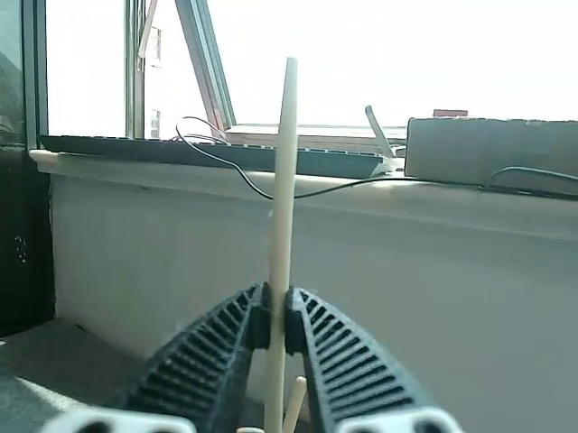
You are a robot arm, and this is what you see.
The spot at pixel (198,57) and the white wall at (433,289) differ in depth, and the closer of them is the white wall at (433,289).
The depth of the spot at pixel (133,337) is 586 millimeters.
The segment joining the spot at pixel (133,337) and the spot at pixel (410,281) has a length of 416 millimeters.
